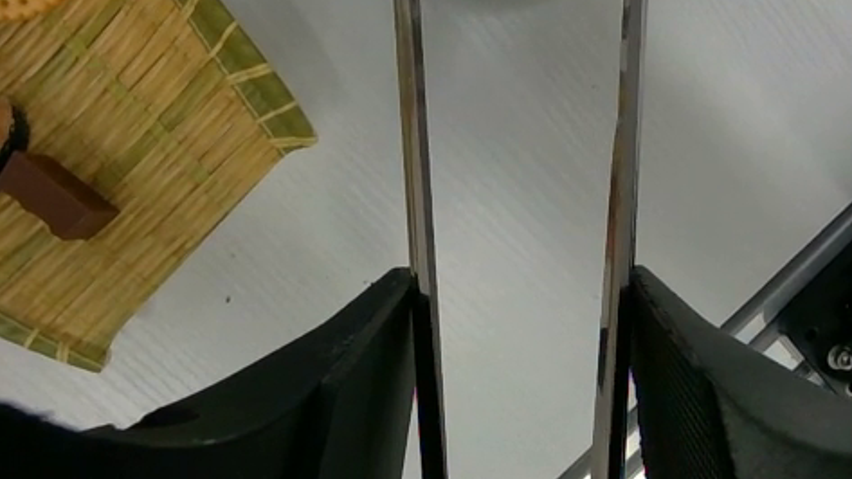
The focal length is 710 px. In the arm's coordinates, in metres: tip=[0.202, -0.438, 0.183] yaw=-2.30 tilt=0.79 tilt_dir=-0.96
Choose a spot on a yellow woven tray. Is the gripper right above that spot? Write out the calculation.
Yellow woven tray: pixel (141, 85)
Where the gripper would land: (438, 198)
Error right in the picture ≈ -0.113 m
Error up in the picture ≈ 0.048 m
Picture right, in the arm's axes = (cos(yaw), sin(yaw)) = (cos(-2.30), sin(-2.30)) = (-0.666, -0.746)
Picture up, in the arm's axes = (-sin(yaw), cos(yaw)) = (0.746, -0.666)
Move = error right · picture right + error up · picture up = -0.113 · (-0.666, -0.746) + 0.048 · (0.746, -0.666) = (0.111, 0.052) m
Goal = tip + move = (0.202, -0.438) + (0.111, 0.052) = (0.313, -0.386) m
Length of the move = √(0.111² + 0.052²) = 0.123 m
Lined up (within 0.02 m)? 0.123 ≥ 0.02, so no
